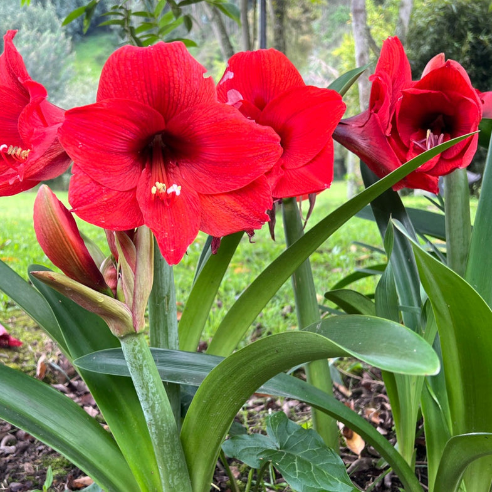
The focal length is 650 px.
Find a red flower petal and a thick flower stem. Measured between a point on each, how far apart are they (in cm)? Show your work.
Red flower petal: pixel (157, 78), depth ≈ 42.5 cm
Thick flower stem: pixel (308, 319), depth ≈ 64.3 cm
Difference across the image ≈ 23.2 cm
Depth difference = 64.3 − 42.5 = 21.8 cm
Total distance = √(difference across the image² + depth difference²) = √(23.2² + 21.8²) = 31.8 cm
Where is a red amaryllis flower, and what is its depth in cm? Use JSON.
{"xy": [167, 151], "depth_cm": 46.0}
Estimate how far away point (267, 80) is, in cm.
49.1
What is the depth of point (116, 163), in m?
0.432
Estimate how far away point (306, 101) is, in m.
0.465
